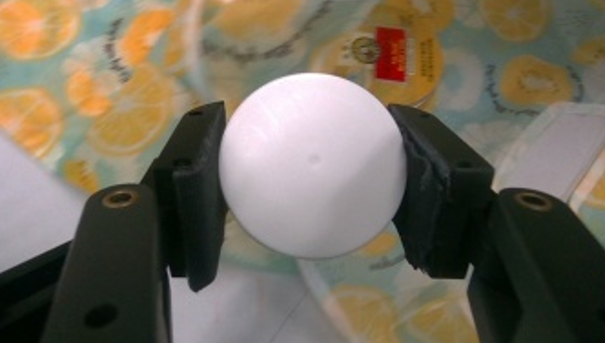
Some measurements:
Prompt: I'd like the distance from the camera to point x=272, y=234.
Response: Depth: 9.6 cm.

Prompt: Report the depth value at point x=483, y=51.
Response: Around 27.4 cm.

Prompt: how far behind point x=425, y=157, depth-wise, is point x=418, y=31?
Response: Estimated 15.2 cm.

